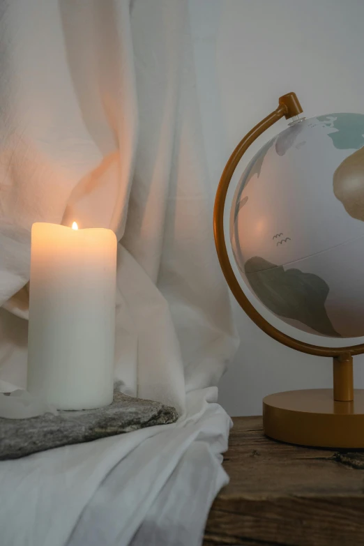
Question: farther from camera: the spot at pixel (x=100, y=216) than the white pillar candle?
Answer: yes

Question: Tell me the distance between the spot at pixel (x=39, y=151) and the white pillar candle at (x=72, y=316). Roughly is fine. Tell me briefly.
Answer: The spot at pixel (x=39, y=151) and the white pillar candle at (x=72, y=316) are 8 inches apart.

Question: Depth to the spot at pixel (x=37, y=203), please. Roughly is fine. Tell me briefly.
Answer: The camera sees the spot at pixel (x=37, y=203) at a depth of 26 inches.

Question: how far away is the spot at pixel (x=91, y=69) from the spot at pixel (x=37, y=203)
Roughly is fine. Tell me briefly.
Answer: Straight-line distance, the spot at pixel (x=37, y=203) to the spot at pixel (x=91, y=69): 6 inches.

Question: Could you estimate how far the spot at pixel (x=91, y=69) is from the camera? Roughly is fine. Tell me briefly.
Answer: In camera coordinates, the spot at pixel (x=91, y=69) has a depth of 28 inches.

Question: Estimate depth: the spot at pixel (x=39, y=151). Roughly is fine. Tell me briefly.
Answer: From the viewpoint of this photo, the spot at pixel (x=39, y=151) is 26 inches away.

